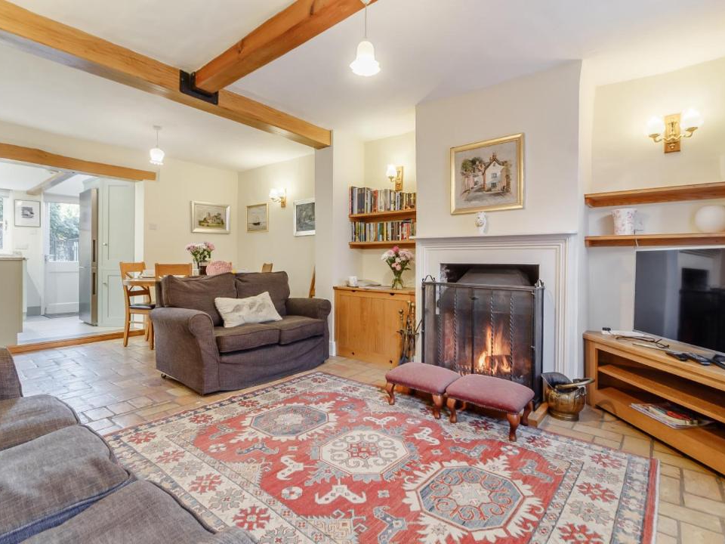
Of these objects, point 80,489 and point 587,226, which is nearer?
point 80,489

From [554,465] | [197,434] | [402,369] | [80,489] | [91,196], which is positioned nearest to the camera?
[80,489]

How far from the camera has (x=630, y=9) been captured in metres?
2.11

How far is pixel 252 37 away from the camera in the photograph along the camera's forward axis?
2.44 m

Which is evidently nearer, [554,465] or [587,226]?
[554,465]

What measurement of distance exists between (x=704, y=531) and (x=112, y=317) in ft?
22.1

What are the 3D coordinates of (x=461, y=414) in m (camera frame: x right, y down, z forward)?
(0.70, 1.01, 2.58)

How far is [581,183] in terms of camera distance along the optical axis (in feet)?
9.06

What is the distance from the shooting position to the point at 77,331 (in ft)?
17.8

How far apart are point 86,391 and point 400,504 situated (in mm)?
2807

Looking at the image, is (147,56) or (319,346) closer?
(147,56)

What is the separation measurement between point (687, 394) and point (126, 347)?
5362 millimetres

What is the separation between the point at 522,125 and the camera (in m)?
2.93

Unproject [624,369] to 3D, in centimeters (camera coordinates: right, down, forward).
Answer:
(192, 71, 266)

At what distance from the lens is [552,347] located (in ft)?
9.15

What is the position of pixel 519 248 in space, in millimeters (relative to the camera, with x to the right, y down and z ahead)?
(1278, -187, 2958)

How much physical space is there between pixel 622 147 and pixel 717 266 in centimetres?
126

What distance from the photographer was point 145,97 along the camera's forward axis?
136 inches

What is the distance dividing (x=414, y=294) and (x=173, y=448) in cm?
233

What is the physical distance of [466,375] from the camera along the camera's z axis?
2564 millimetres

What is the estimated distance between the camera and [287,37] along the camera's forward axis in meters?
2.26

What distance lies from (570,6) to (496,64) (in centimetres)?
68

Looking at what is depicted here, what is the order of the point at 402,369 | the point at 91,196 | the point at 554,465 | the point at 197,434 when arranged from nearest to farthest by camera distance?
1. the point at 554,465
2. the point at 197,434
3. the point at 402,369
4. the point at 91,196
